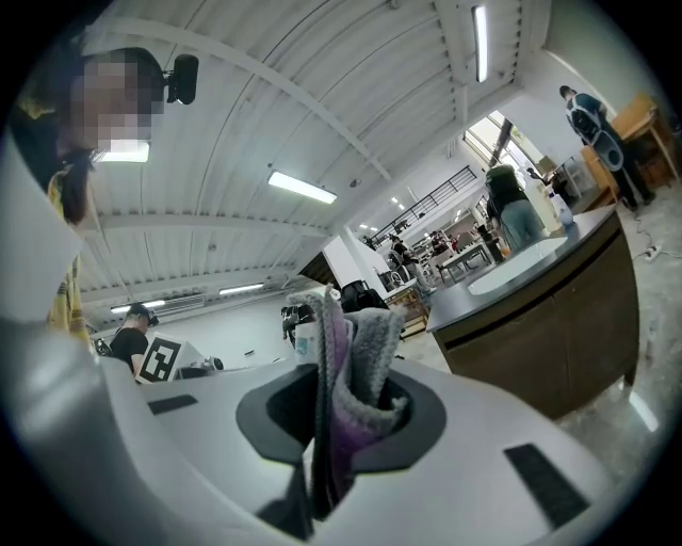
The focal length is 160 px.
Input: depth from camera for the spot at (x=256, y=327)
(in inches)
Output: 172.9 inches or so.
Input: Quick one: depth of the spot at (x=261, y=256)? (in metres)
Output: The camera is 3.480 metres from the spot at (x=261, y=256).
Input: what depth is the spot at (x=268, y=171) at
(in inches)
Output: I'd estimate 68.9 inches.
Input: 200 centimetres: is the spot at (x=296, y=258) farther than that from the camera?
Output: yes
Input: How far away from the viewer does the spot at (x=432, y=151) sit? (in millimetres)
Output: 2381 millimetres from the camera.
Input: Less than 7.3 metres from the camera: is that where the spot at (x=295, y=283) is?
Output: yes
